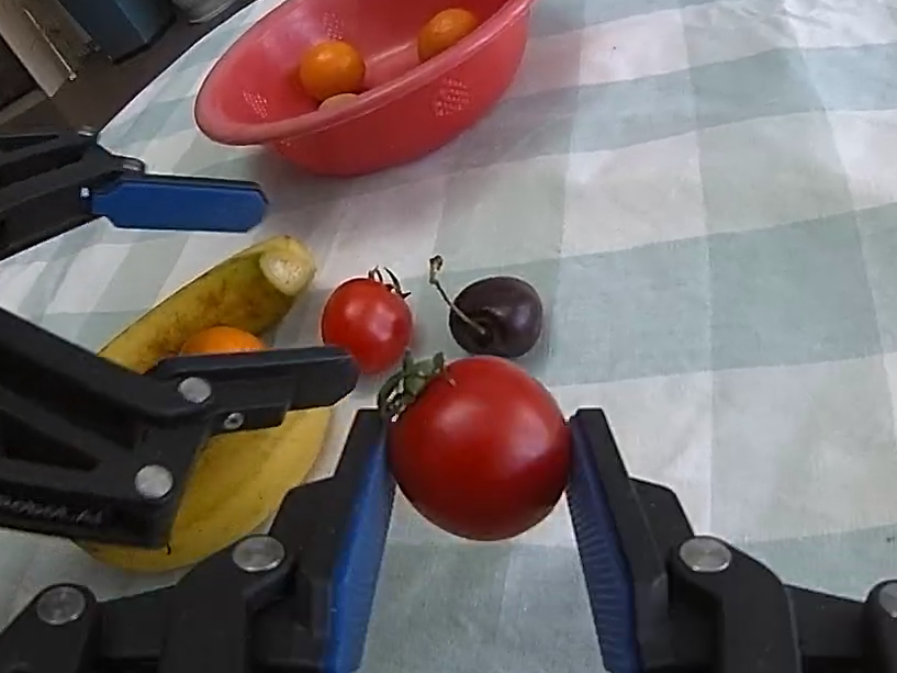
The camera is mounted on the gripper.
Query: What's the actual width across the larger tomato near (x=477, y=439)? (in mm)
Result: The estimated width of the larger tomato near (x=477, y=439) is 30 millimetres.
Query: Of the red perforated bowl and the yellow fruit near (x=245, y=291), which sits deeper in the scene?
Result: When the red perforated bowl and the yellow fruit near (x=245, y=291) are compared by camera distance, the farther is the red perforated bowl.
Query: dist the yellow fruit near (x=245, y=291) to the larger tomato near (x=477, y=439)? (in mm)
Result: As the crow flies, the yellow fruit near (x=245, y=291) to the larger tomato near (x=477, y=439) is 167 millimetres.
